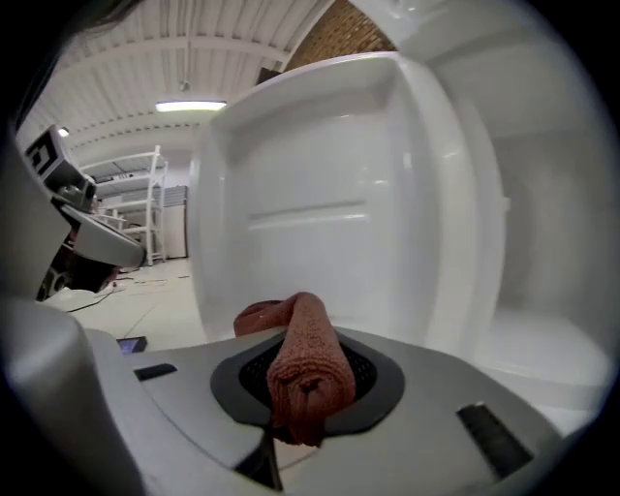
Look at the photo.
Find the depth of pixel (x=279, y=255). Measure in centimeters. 16
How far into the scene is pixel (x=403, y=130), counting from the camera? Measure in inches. 4
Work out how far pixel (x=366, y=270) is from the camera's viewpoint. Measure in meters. 0.13
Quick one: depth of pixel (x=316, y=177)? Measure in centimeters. 14
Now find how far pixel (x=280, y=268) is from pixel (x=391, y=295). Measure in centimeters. 12
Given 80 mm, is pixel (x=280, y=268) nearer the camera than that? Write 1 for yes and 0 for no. 0
